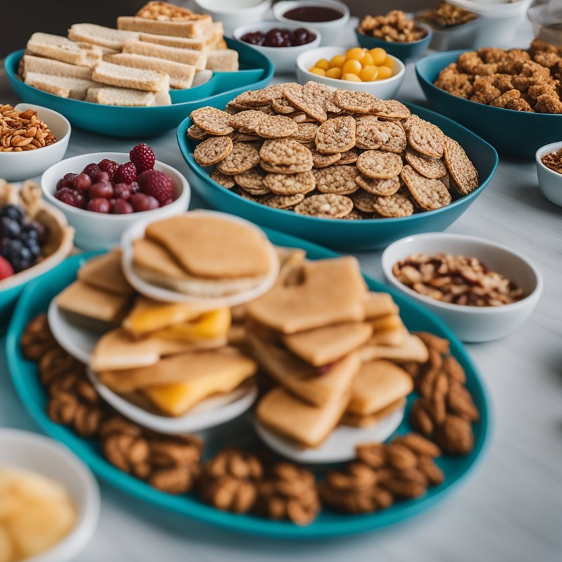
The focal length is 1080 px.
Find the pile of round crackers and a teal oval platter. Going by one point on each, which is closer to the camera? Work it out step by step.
Pile of round crackers: at (330, 154), depth ~ 90.4 cm
Teal oval platter: at (190, 501), depth ~ 62.6 cm
Compare the depths: 62.6 < 90.4
Closer: teal oval platter
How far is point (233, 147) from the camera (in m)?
0.934
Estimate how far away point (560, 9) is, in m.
1.233
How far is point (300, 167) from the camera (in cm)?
88.3
